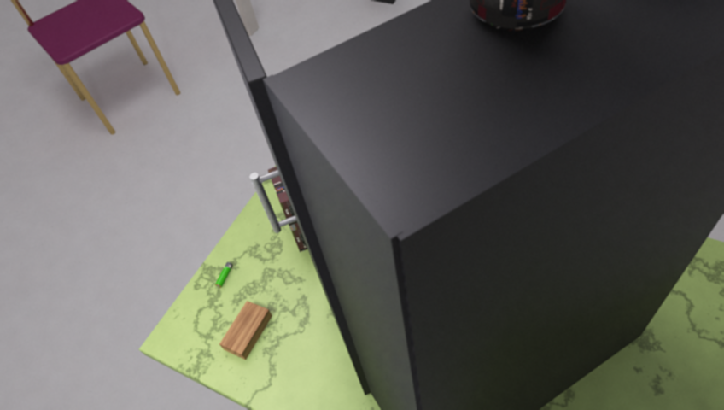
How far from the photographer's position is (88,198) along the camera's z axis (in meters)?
2.457

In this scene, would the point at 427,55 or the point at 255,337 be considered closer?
the point at 427,55

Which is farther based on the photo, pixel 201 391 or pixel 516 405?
pixel 201 391

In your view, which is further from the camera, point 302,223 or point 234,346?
point 234,346

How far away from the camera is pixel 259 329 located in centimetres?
95.4

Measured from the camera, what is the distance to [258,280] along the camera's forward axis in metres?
1.036

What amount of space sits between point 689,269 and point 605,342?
0.301 m

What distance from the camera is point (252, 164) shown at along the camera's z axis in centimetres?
245.6

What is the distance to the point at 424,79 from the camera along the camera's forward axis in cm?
34.4

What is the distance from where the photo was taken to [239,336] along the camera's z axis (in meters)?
0.941

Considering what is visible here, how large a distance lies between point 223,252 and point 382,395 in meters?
0.496

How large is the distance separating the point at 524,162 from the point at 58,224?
253.3cm

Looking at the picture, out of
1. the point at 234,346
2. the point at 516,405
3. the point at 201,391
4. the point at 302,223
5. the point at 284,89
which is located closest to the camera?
the point at 284,89

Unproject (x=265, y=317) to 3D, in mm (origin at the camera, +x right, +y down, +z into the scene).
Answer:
(-171, 200, 965)

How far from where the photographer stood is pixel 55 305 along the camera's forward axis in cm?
212.9

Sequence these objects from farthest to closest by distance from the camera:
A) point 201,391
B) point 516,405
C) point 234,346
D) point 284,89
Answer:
point 201,391 > point 234,346 > point 516,405 > point 284,89

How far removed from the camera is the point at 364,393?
2.849 feet

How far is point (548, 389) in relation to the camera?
764mm

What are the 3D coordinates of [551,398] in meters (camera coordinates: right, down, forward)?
(0.289, 0.295, 0.827)

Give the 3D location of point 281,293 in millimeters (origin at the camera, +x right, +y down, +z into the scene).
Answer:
(-151, 165, 1013)

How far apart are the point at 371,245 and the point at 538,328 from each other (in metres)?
0.275

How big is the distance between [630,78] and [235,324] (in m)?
0.794

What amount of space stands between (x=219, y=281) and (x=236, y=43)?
27.96 inches
